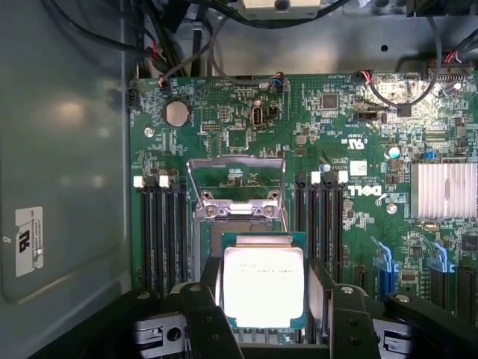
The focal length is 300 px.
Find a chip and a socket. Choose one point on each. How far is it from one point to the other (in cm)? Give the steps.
Chip: at (263, 287), depth ≈ 13.7 cm
Socket: at (240, 225), depth ≈ 23.2 cm
Offset across the image ≈ 1.8 cm
Depth offset = 23.2 − 13.7 = 9.5 cm
Total distance = √(offset across the image² + depth offset²) = √(1.8² + 9.5²) = 9.7 cm
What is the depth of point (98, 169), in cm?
19.9
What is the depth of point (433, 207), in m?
0.218
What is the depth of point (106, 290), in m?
0.210
